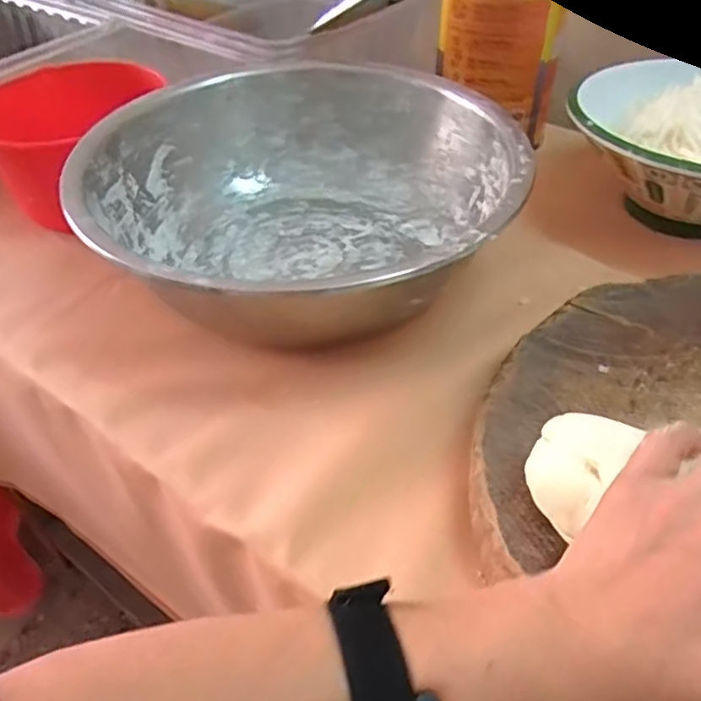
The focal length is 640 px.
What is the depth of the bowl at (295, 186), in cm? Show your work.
Edges: (59, 197), (528, 197)
Real size ≈ 38.2 cm
Apparent size = 528 - 59 = 469 px
Depth = focal length * real size / apparent size = 640 * 38.2 / 469 = 52.1 cm
